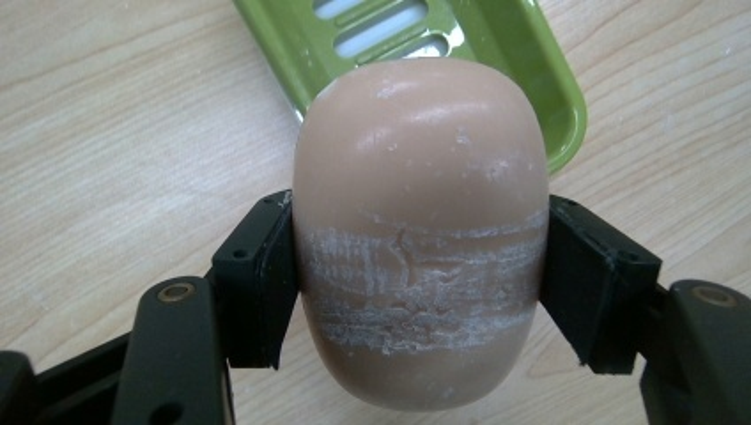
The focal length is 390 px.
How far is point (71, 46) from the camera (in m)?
0.157
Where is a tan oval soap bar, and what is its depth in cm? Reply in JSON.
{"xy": [420, 181], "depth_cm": 6.5}
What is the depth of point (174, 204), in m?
0.162
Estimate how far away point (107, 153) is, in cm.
16.0
